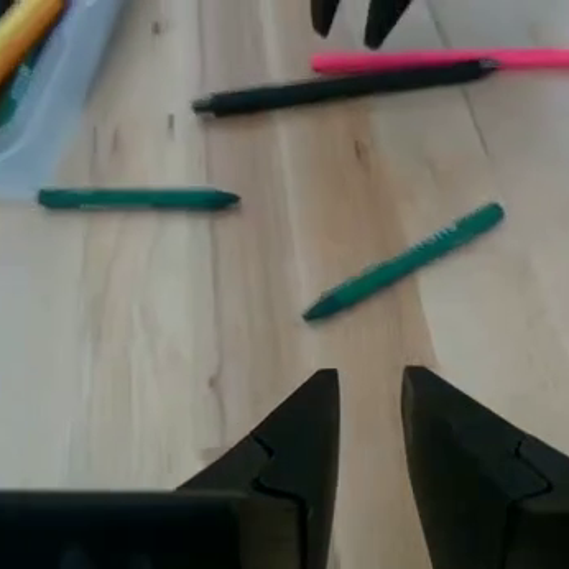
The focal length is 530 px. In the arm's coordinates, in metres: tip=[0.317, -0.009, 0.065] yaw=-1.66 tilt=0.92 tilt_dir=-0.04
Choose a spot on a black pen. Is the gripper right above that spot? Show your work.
Black pen: pixel (257, 99)
Going straight down, the gripper lands at: (374, 480)
Gap right in the image ≈ -0.045 m
Gap up in the image ≈ 0.171 m
Image right, in the arm's axes = (cos(yaw), sin(yaw)) = (cos(-1.66), sin(-1.66)) = (-0.089, -0.996)
Image up, in the arm's axes = (-sin(yaw), cos(yaw)) = (0.996, -0.089)
Move = gap right × image right + gap up × image up = -0.045 × (-0.089, -0.996) + 0.171 × (0.996, -0.089) = (0.174, 0.030) m
Goal = tip + move = (0.317, -0.009) + (0.174, 0.030) = (0.491, 0.021) m
Length of the move = √(0.174² + 0.030²) = 0.177 m
Lined up (within 0.02 m)? 0.177 ≥ 0.02, so no
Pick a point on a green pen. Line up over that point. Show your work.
Green pen: pixel (482, 219)
Going straight down, the gripper lands at: (374, 480)
Gap right in the image ≈ 0.047 m
Gap up in the image ≈ 0.096 m
Image right, in the arm's axes = (cos(yaw), sin(yaw)) = (cos(-1.66), sin(-1.66)) = (-0.089, -0.996)
Image up, in the arm's axes = (-sin(yaw), cos(yaw)) = (0.996, -0.089)
Move = gap right × image right + gap up × image up = 0.047 × (-0.089, -0.996) + 0.096 × (0.996, -0.089) = (0.091, -0.055) m
Goal = tip + move = (0.317, -0.009) + (0.091, -0.055) = (0.408, -0.064) m
Length of the move = √(0.091² + (-0.055)²) = 0.106 m
Already lined up (within 0.02 m)? 0.106 ≥ 0.02, so no
